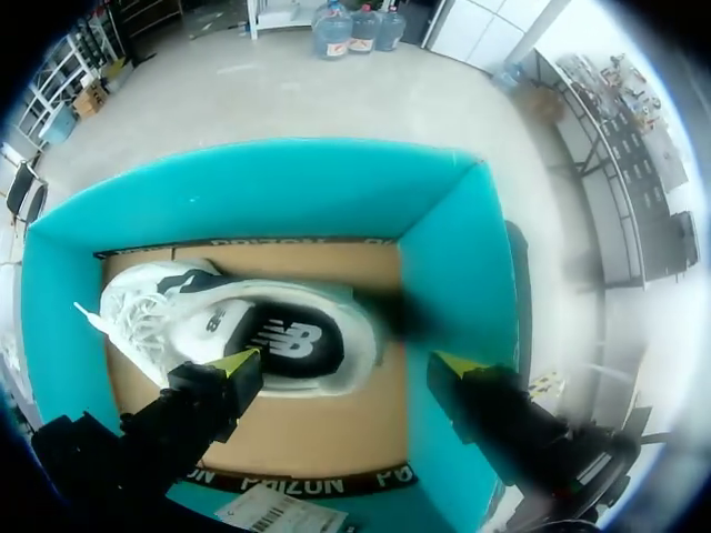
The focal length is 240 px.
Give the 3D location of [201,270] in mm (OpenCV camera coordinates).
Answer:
(-122, 2, 168)

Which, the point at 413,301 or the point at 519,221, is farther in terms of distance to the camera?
the point at 519,221

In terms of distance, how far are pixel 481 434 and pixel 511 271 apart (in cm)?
7.5

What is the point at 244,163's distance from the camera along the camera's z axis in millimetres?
95

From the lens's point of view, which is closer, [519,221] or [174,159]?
[174,159]

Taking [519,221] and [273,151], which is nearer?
[273,151]

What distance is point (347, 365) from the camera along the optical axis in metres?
0.12

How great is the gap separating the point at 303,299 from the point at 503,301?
113 millimetres

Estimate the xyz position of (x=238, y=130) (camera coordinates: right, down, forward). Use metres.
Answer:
(-0.149, -0.186, 0.252)

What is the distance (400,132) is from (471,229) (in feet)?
0.77

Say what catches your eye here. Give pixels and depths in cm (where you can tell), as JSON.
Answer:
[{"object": "teal shoebox", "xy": [443, 279], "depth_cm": 15.5}, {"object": "paper label", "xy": [271, 513]}, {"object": "shoe", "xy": [290, 334], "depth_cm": 17.6}]

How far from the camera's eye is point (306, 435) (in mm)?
198

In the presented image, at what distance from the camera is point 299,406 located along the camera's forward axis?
0.668 feet

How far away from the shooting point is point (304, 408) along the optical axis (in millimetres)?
204

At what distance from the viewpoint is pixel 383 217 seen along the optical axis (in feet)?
0.57

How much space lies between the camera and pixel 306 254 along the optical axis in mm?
230

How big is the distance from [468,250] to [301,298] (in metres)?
0.10

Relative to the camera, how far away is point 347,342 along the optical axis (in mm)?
118
